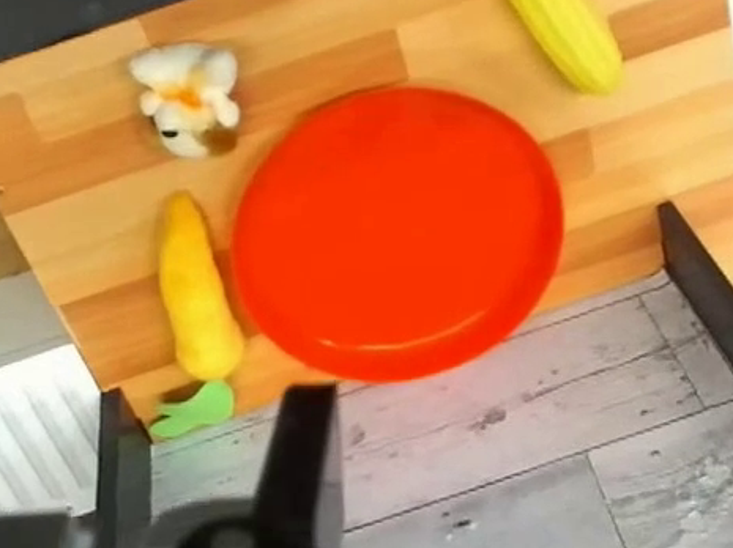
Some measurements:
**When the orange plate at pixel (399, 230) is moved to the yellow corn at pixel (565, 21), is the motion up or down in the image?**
up

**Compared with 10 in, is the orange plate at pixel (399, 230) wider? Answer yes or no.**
no

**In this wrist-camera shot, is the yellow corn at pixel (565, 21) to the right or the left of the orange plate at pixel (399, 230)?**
right

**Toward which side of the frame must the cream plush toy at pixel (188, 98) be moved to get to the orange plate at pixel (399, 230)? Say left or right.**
right

